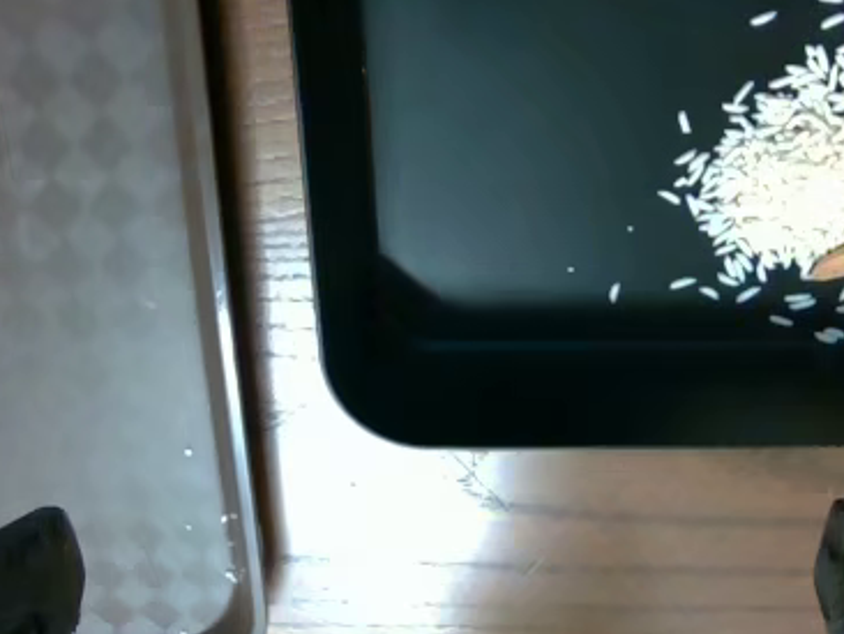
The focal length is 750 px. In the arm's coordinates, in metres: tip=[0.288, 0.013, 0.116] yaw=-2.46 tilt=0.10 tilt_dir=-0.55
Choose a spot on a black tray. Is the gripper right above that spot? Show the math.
Black tray: pixel (520, 14)
Going straight down, the gripper lands at: (451, 273)
Offset right in the picture ≈ 0.017 m
Offset up in the picture ≈ 0.070 m
Picture right, in the arm's axes = (cos(yaw), sin(yaw)) = (cos(-2.46), sin(-2.46)) = (-0.777, -0.630)
Picture up, in the arm's axes = (-sin(yaw), cos(yaw)) = (0.630, -0.777)
Move = offset right × picture right + offset up × picture up = 0.017 × (-0.777, -0.630) + 0.070 × (0.630, -0.777) = (0.031, -0.065) m
Goal = tip + move = (0.288, 0.013) + (0.031, -0.065) = (0.319, -0.052) m
Length of the move = √(0.031² + (-0.065)²) = 0.072 m
Lined up (within 0.02 m)? 0.072 ≥ 0.02, so no
